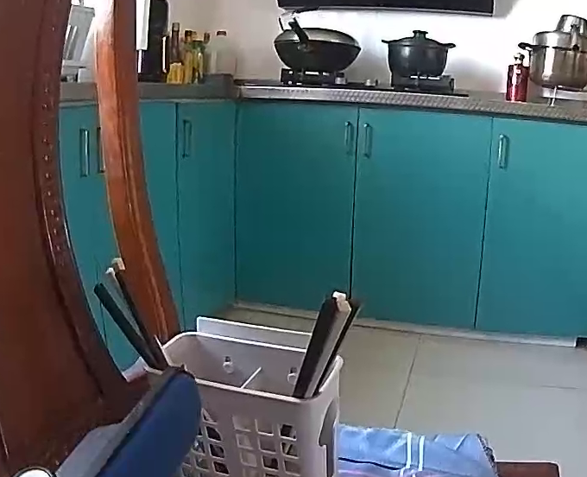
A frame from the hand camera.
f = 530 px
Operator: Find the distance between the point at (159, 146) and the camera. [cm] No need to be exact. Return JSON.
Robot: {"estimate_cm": 132}
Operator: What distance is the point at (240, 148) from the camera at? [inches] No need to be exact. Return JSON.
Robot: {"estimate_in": 68}
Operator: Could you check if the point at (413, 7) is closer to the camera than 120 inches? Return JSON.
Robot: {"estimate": true}
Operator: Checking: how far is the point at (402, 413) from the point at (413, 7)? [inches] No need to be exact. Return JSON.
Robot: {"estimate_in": 57}
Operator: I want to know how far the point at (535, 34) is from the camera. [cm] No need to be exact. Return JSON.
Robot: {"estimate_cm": 168}
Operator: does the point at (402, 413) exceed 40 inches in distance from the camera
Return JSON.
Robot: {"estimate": true}
